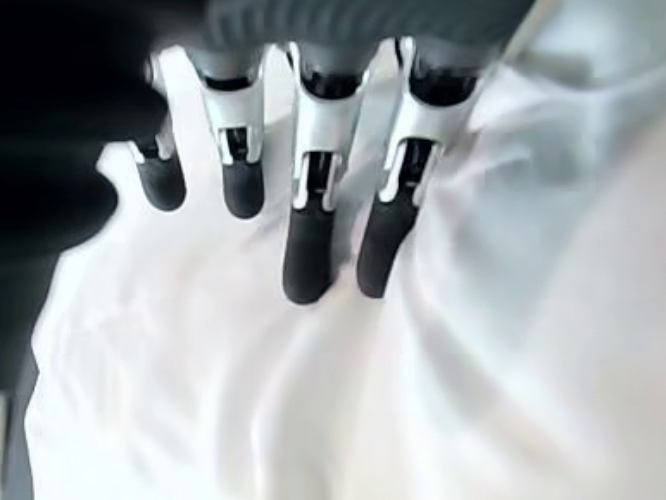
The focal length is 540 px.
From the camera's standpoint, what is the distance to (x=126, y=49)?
6.2 cm

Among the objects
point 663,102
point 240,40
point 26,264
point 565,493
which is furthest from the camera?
point 663,102

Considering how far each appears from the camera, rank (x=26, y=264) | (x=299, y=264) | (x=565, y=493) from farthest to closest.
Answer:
(x=299, y=264) → (x=565, y=493) → (x=26, y=264)

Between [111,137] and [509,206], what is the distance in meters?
0.123

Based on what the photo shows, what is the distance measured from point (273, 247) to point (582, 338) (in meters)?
0.117

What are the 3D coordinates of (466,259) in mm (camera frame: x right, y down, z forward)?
(37, 3, 161)

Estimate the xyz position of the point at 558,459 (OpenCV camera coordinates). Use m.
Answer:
(0.049, 0.047, 0.127)

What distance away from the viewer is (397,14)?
0.093m

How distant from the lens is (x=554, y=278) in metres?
0.147

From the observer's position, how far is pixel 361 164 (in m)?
0.192

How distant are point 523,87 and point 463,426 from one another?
0.098 m

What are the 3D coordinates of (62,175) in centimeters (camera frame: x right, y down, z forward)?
(-3.0, -0.9, 5.8)

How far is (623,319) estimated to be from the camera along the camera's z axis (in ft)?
0.444

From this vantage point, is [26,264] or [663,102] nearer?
[26,264]

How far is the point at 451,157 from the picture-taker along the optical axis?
0.176 m

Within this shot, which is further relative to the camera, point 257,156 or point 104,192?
point 257,156

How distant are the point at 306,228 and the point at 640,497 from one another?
10.8cm

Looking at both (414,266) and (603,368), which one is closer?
(603,368)

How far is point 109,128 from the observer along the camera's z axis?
0.201 ft

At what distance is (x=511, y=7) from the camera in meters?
0.096

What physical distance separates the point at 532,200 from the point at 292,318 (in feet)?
0.284

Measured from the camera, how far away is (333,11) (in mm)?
90

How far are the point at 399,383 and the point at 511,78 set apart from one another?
0.094 m
